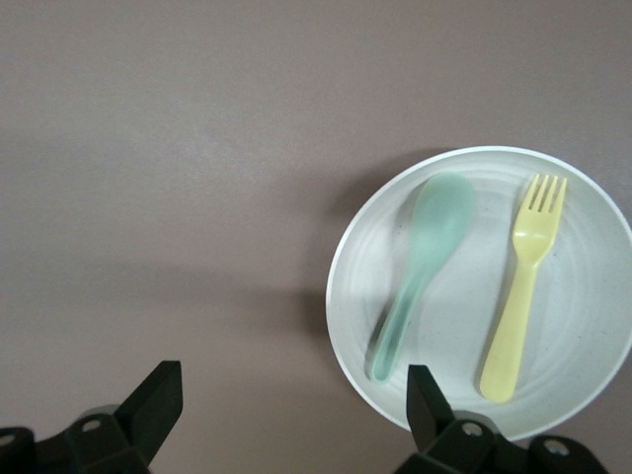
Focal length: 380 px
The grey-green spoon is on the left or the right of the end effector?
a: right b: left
a
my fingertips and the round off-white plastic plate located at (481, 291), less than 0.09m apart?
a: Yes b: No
b
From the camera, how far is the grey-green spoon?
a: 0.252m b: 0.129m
a
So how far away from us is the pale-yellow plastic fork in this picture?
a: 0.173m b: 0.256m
b
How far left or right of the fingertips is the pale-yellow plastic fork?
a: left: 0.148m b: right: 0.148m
b
